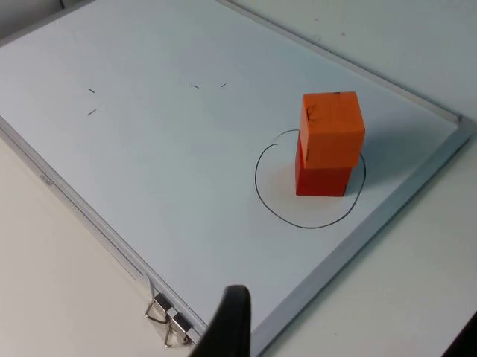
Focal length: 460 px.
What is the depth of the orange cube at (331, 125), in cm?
42.9
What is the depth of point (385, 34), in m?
0.663
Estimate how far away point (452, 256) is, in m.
0.438
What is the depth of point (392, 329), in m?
0.398
